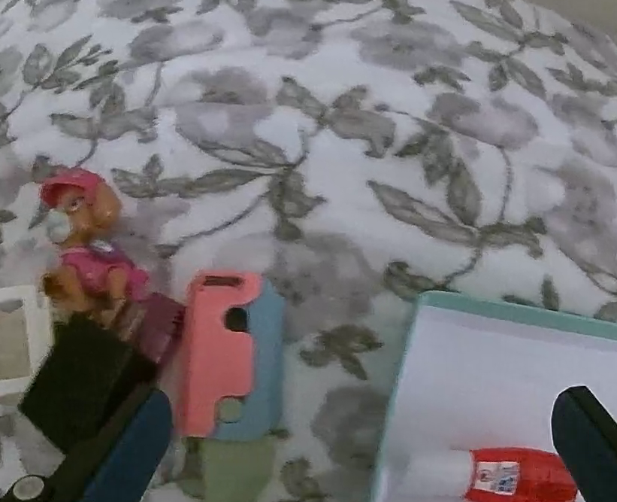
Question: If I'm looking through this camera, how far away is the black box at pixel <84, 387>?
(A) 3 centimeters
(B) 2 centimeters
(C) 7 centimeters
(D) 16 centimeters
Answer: (D)

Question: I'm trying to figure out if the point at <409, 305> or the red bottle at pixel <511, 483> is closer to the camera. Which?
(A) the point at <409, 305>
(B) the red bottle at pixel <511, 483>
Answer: (B)

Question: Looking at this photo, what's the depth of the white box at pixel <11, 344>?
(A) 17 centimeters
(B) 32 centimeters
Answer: (A)

